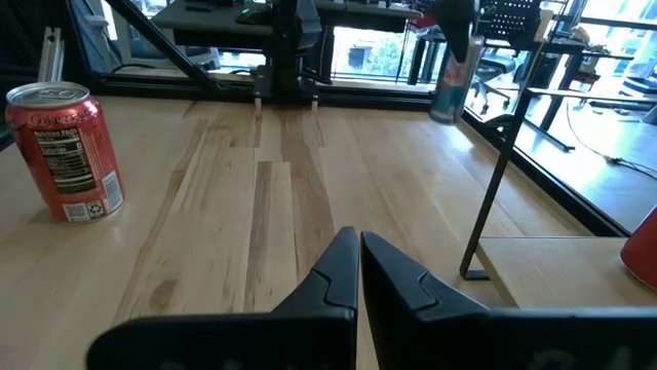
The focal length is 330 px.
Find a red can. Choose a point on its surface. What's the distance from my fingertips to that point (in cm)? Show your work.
Where the fingertips would meet: at (367, 242), depth ≈ 10.9 cm
Red can: at (55, 118), depth ≈ 26.3 cm
Forward = object depth - fingertip depth = 26.3 - 10.9 = 15.4 cm
Right of the fingertips ≈ -23.3 cm
Down from the fingertips ≈ -7.2 cm
Total distance = √(forward² + right² + down²) = √(15.4² + (-23.3)² + (-7.2)²) = 28.8 cm
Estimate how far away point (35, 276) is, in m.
0.272
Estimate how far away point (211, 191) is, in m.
0.396
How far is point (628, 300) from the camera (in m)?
0.260
